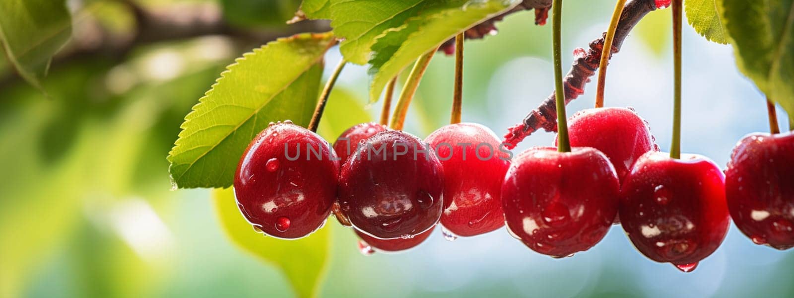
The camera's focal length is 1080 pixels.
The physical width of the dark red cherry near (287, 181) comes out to 2.4cm.
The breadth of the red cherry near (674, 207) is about 2.4cm.
